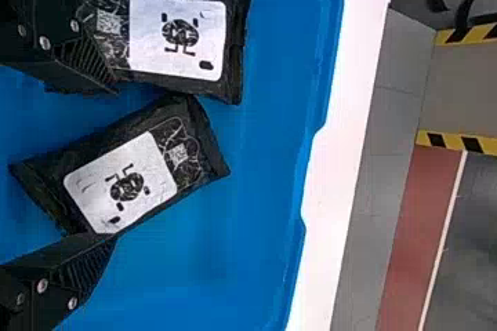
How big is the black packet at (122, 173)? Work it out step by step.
Real size ≈ 13.3 cm
Edges: (42, 209), (213, 133)
Size in the image = √((213 - 42)² + (209 - 133)²) = 187 px
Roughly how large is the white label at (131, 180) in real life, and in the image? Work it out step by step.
Real size ≈ 6.5 cm
Edges: (80, 209), (165, 163)
Size in the image = √((165 - 80)² + (209 - 163)²) = 97 px
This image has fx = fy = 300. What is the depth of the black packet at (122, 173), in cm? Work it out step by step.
Distance = focal length · real size / size in the image = 300 · 13.3 / 187 = 21.3 cm
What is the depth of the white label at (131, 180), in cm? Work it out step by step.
Distance = focal length · real size / size in the image = 300 · 6.5 / 97 = 20.1 cm
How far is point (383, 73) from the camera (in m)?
1.68
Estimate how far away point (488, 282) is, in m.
3.85
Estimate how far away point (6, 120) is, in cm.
18.8
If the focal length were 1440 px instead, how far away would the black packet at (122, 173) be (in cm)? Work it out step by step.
Distance = focal length · real size / size in the image = 1440 · 13.3 / 187 = 102.4 cm
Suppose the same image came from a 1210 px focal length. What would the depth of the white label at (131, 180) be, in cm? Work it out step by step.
Distance = focal length · real size / size in the image = 1210 · 6.5 / 97 = 81.1 cm
